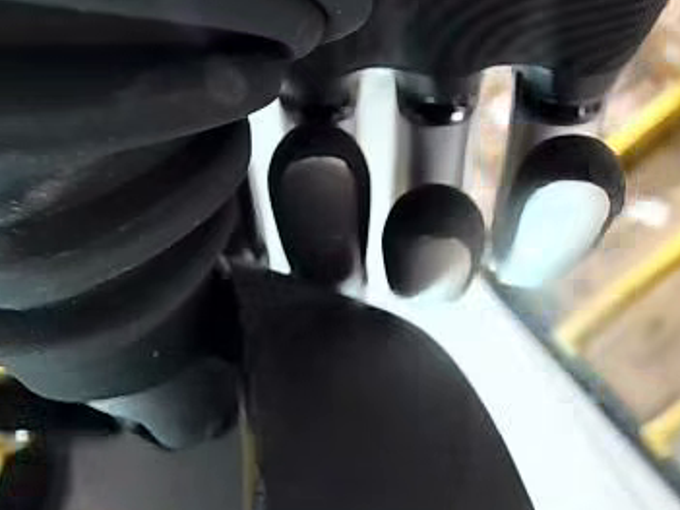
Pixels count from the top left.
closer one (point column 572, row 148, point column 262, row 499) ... Point column 262, row 499.
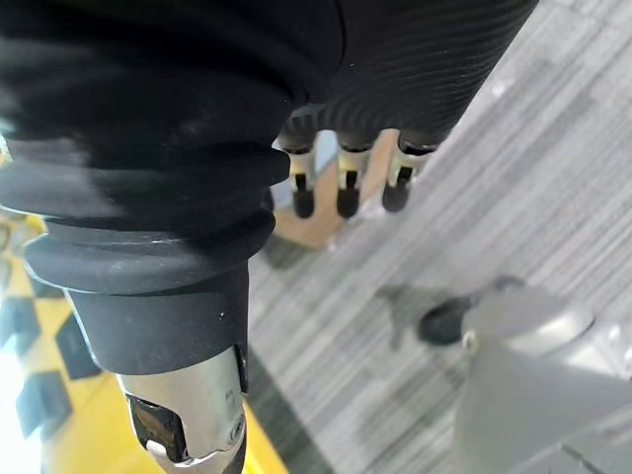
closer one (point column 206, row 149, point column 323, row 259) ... Point column 206, row 149.
